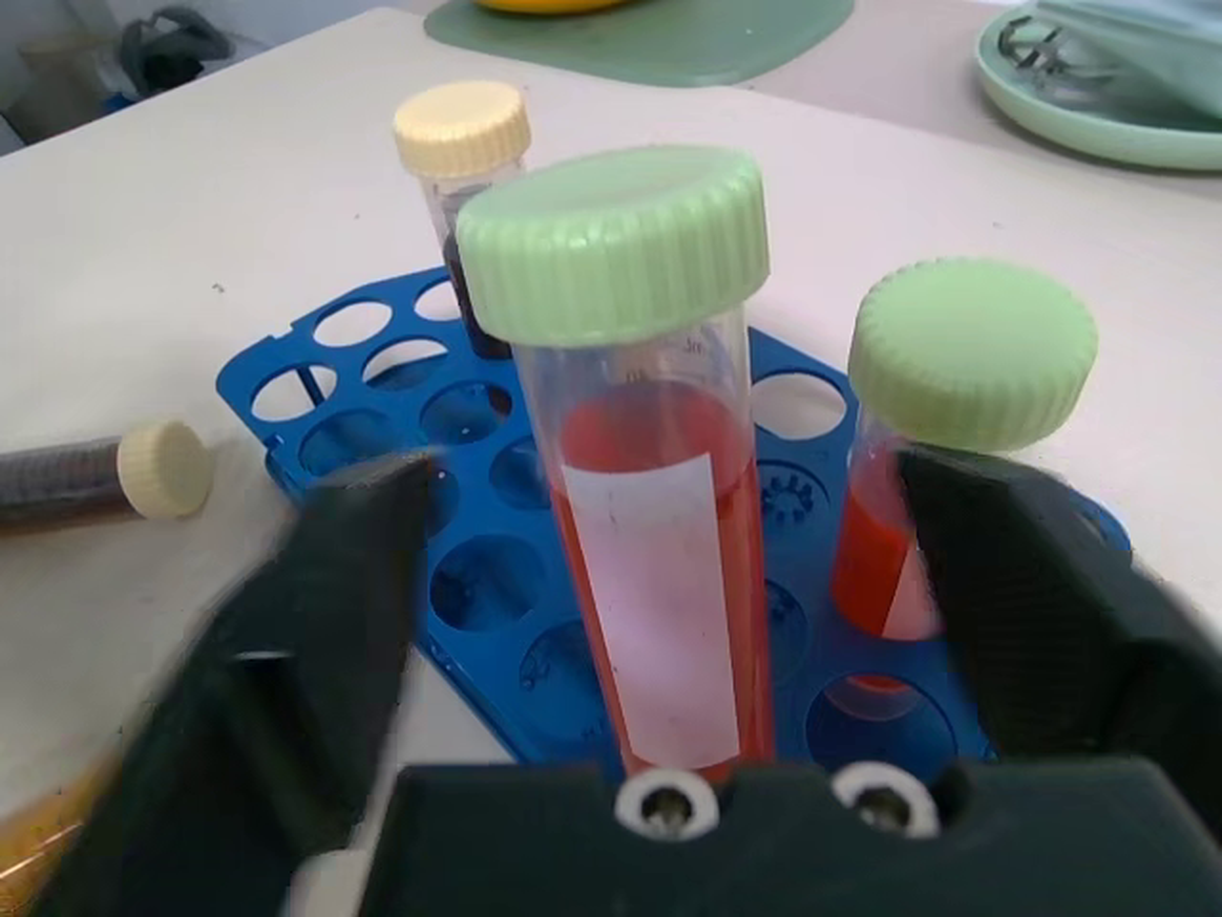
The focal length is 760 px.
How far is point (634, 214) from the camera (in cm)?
7.2
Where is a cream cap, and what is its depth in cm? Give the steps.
Location: (172, 470)
Edges: (156, 424), (174, 518)
Size in the image = sqrt((174 - 156)**2 + (518 - 424)**2) = 96 px
Actual size ~ 3.1 cm
Distance = focal length * actual size / size in the image = 760 * 3.1 / 96 = 24.5 cm
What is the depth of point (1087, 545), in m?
0.072
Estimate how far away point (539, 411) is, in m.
0.097
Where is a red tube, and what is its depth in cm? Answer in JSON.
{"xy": [877, 560], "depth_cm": 14.1}
